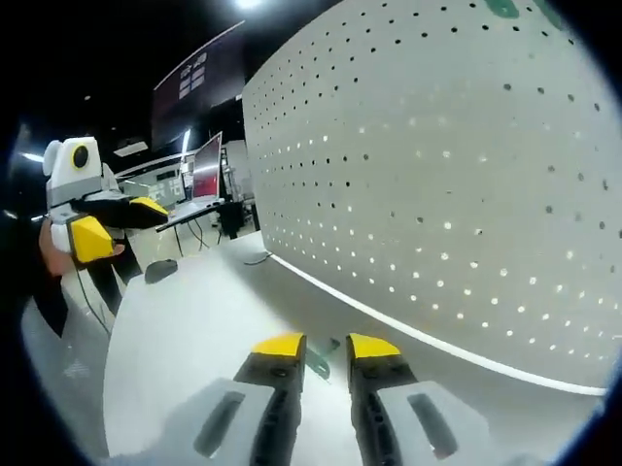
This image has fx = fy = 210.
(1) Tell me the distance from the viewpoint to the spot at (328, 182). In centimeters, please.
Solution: Depth: 22.1 cm.
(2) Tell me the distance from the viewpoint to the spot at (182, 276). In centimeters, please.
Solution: Depth: 38.2 cm.
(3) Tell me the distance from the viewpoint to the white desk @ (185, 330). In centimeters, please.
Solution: Depth: 21.9 cm.
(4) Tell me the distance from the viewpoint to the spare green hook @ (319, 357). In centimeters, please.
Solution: Depth: 16.5 cm.
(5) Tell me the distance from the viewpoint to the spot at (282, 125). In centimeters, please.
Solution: Depth: 25.5 cm.
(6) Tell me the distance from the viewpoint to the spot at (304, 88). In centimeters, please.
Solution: Depth: 19.7 cm.
